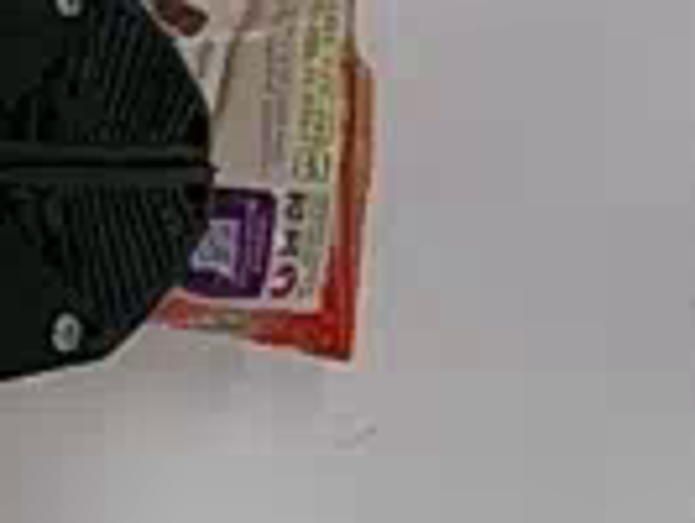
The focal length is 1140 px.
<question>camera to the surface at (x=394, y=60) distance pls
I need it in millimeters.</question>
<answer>I'd say 350 mm.</answer>
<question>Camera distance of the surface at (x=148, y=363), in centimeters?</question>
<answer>Roughly 30.8 cm.</answer>
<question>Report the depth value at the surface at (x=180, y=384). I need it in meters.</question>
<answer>It's 0.314 m away.</answer>
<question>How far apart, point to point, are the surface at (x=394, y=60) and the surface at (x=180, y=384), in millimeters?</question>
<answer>Best guess: 115 mm.</answer>
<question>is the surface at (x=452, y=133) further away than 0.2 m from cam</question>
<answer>yes</answer>
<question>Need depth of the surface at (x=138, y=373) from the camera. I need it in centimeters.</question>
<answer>The surface at (x=138, y=373) sits about 30.6 cm away.</answer>
